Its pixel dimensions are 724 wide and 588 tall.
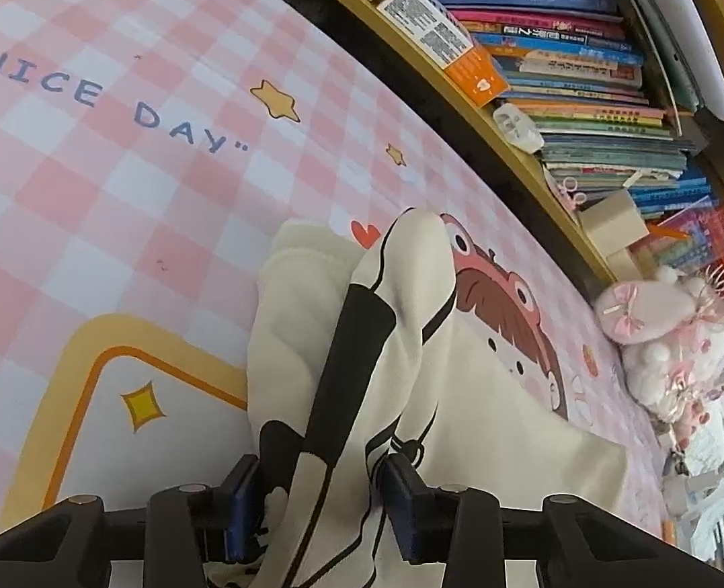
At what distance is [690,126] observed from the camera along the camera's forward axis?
1.752 feet

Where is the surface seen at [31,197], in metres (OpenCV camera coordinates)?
(-0.113, -0.036, 0.145)

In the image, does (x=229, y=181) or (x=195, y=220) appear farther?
(x=229, y=181)

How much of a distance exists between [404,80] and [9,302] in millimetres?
420

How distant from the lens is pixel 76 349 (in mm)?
136

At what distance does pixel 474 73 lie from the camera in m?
0.44

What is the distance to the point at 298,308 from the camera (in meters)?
0.19

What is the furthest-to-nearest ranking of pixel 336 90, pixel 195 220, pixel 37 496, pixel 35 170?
1. pixel 336 90
2. pixel 195 220
3. pixel 35 170
4. pixel 37 496

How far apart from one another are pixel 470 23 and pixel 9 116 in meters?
0.43

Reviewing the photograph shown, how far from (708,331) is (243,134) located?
0.58 meters

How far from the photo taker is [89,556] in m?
0.07

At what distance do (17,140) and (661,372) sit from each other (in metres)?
0.65

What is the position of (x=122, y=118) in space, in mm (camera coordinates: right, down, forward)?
(-102, -79, 192)

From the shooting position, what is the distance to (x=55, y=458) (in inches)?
4.56

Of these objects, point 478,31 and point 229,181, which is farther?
point 478,31

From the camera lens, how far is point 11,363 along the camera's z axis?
4.66 inches

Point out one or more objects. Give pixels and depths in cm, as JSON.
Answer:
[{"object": "wooden bookshelf", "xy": [489, 138], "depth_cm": 47.4}, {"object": "pink checked bed sheet", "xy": [23, 165], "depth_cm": 14.7}]

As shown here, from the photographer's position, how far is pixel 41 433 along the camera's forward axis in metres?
0.12
